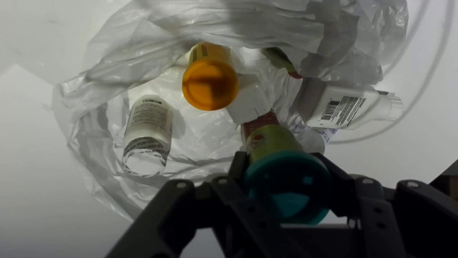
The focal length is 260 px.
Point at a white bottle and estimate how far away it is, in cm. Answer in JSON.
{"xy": [148, 130], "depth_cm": 24.7}
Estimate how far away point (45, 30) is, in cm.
23.9
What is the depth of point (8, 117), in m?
0.293
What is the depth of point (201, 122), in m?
0.322
